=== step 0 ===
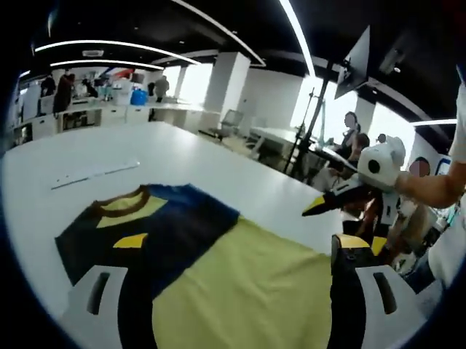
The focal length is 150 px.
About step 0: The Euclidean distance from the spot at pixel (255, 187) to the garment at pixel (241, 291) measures 320 mm.
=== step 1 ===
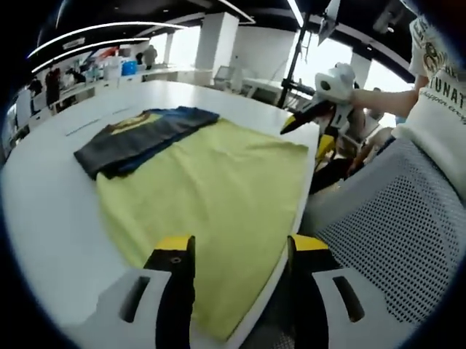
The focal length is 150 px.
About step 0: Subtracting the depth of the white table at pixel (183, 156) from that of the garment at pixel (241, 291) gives -351 mm.
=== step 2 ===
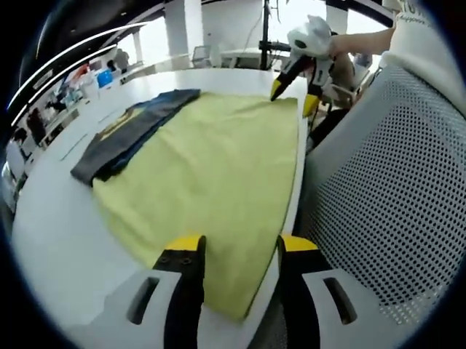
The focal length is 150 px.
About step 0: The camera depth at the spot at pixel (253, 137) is 2459 mm.
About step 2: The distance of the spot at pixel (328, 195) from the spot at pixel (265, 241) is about 81 mm.
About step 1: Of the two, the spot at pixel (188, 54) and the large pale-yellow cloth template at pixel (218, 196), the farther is the spot at pixel (188, 54).
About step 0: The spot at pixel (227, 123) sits 3190 mm from the camera.
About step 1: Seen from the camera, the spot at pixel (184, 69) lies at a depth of 2548 mm.
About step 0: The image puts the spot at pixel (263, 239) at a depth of 277 mm.
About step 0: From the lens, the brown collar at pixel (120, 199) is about 234 mm away.
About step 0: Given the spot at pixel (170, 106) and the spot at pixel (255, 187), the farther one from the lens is the spot at pixel (170, 106).
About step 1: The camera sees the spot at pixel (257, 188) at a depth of 215 mm.
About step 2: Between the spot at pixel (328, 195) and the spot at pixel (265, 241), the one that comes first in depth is the spot at pixel (265, 241).
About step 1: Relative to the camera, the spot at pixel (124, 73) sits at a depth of 1494 mm.
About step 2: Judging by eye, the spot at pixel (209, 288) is 93 mm from the camera.
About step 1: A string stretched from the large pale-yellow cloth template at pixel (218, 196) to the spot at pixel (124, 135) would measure 234 mm.
